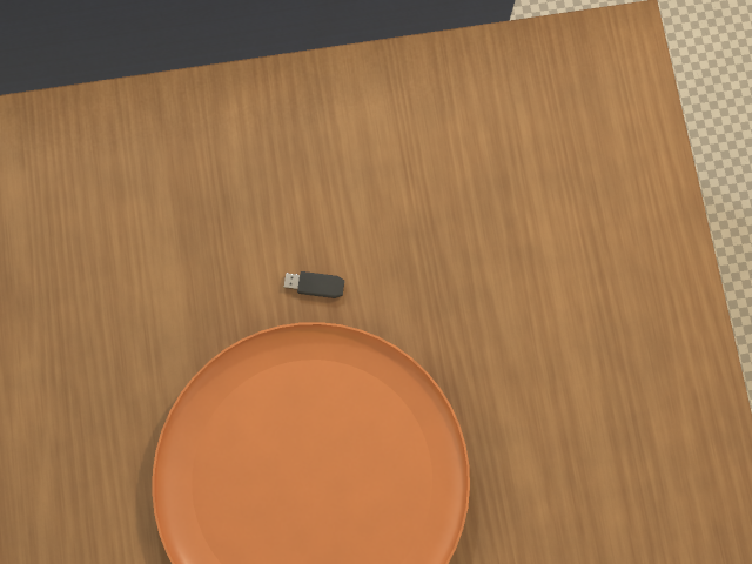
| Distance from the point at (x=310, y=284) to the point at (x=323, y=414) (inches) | 4.2 |
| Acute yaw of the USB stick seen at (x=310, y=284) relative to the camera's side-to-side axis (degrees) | 8 |
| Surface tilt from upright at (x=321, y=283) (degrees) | 90 |
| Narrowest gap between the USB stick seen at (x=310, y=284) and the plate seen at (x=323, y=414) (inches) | 1.1 |
